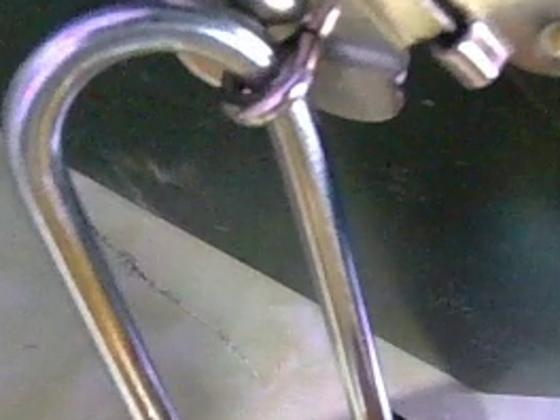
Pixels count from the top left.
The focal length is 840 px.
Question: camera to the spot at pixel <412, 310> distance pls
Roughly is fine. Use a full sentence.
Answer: Looking through the camera, the spot at pixel <412, 310> is about 13 cm away.

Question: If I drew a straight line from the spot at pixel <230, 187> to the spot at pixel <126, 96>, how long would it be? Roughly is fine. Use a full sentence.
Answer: The spot at pixel <126, 96> lies at a distance from the spot at pixel <230, 187> of about 2 cm.

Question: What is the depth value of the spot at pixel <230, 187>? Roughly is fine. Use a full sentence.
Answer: The spot at pixel <230, 187> lies at roughly 11 cm from the camera.

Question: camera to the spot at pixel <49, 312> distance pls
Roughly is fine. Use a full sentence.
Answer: The range from the camera to the spot at pixel <49, 312> is 11 cm.

